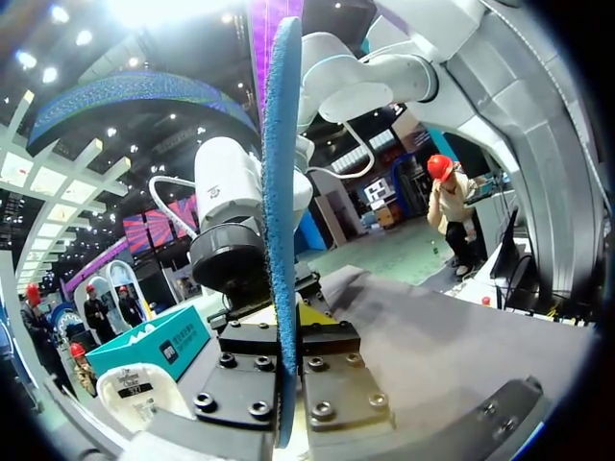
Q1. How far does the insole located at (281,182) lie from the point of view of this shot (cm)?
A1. About 6.1 cm.

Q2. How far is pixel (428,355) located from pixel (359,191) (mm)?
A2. About 6498 mm.

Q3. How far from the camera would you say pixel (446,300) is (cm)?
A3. About 26.7 cm.

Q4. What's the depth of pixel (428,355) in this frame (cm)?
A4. About 18.1 cm.

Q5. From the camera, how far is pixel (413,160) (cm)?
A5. About 452.8 cm.

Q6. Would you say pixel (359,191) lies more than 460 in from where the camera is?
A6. No.

